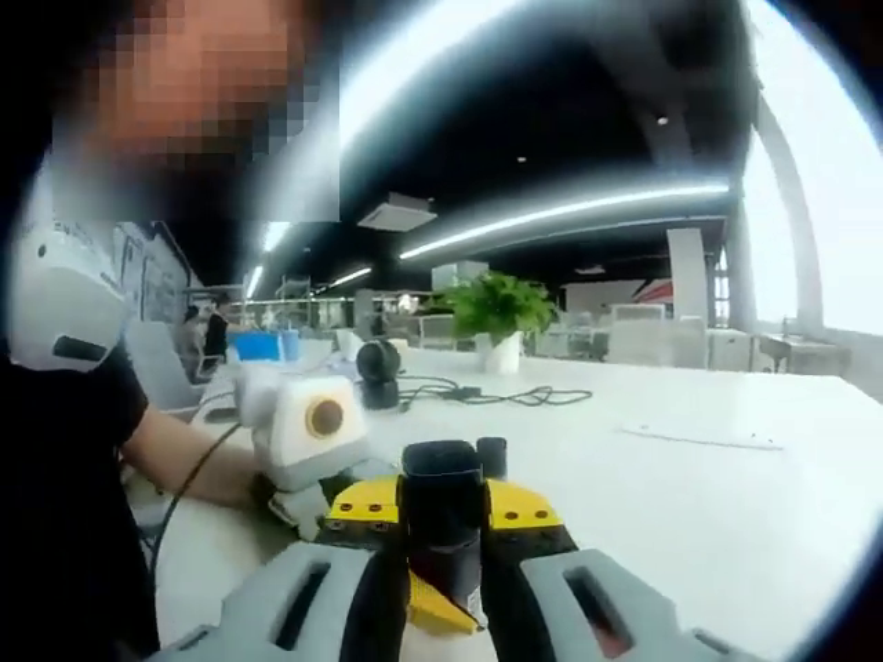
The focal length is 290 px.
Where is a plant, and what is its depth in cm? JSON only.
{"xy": [497, 311], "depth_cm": 82.4}
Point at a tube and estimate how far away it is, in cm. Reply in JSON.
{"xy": [490, 455], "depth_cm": 20.7}
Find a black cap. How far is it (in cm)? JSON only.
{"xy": [442, 483], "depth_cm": 9.0}
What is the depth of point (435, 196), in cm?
357.7
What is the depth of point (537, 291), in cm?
83.9
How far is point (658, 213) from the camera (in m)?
3.133
